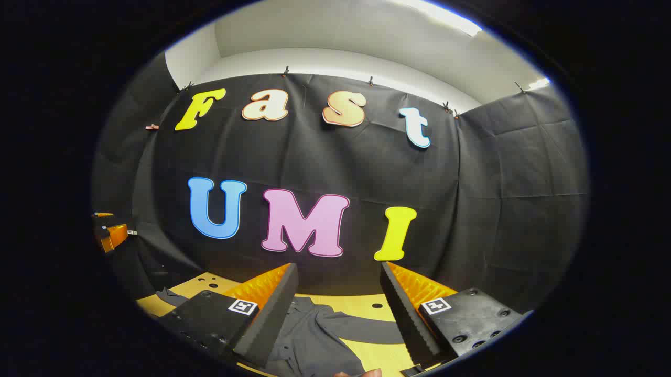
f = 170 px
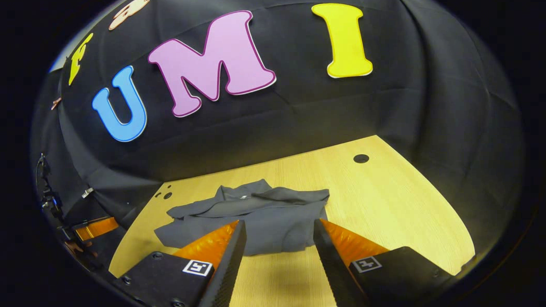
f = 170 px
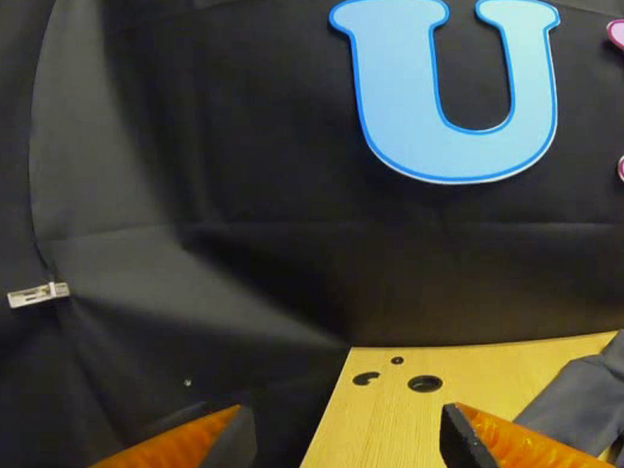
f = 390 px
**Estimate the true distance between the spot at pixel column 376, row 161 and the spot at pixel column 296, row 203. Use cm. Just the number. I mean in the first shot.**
39.5

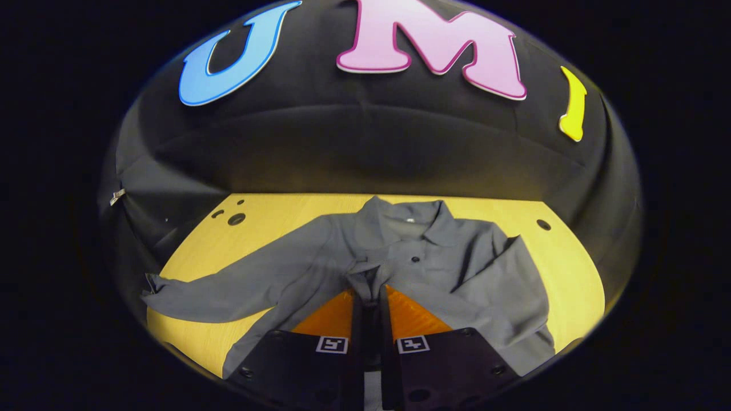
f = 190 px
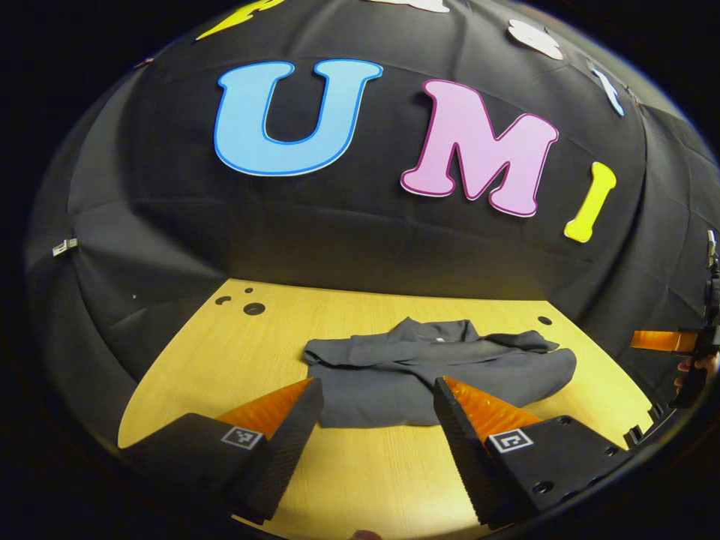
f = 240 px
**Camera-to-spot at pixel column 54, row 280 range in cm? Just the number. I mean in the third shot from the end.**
52.9

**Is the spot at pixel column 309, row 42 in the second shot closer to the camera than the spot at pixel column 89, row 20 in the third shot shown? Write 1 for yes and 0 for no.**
1

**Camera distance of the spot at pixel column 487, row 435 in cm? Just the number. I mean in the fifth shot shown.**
6.8

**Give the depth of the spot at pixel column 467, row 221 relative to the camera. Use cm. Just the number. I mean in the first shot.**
66.7

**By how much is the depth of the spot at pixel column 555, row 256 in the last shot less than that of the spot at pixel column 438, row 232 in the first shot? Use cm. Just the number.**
22.8

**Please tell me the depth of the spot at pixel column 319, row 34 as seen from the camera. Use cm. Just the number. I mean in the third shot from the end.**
46.7

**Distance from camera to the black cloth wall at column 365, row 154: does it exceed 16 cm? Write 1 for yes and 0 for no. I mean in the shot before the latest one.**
1

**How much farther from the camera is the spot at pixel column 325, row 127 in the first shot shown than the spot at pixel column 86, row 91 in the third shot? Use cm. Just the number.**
17.3

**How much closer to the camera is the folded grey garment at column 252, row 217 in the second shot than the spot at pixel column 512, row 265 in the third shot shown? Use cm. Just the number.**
13.8

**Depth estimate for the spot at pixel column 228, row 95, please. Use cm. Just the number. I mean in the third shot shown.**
51.8

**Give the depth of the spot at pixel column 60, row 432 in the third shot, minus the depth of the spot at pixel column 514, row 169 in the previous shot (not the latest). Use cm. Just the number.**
11.0

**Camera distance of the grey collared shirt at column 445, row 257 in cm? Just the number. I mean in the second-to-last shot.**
28.8

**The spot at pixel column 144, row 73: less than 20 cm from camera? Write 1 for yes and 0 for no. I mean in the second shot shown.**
0

